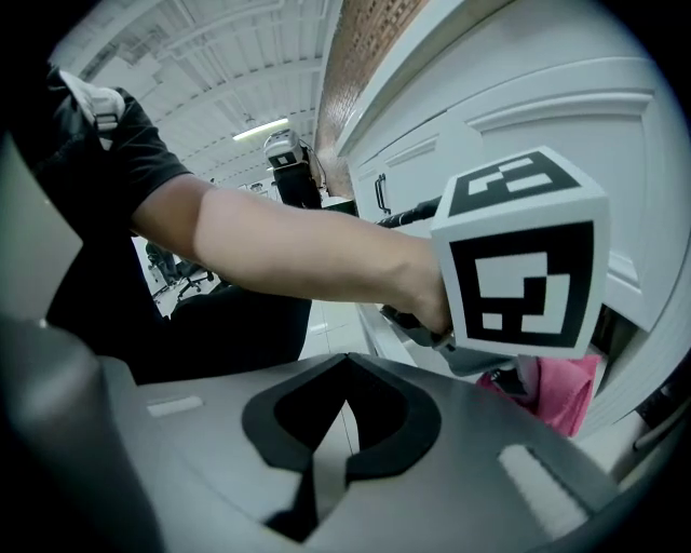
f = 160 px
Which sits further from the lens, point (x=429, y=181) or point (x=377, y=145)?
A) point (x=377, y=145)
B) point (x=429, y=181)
A) point (x=377, y=145)

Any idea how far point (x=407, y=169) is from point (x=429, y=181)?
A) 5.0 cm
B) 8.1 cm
B) 8.1 cm

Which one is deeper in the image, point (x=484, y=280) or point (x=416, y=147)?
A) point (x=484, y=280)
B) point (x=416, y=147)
B) point (x=416, y=147)

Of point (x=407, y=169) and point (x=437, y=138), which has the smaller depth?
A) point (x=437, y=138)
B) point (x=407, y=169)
A) point (x=437, y=138)

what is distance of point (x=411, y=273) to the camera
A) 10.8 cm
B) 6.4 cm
A) 10.8 cm

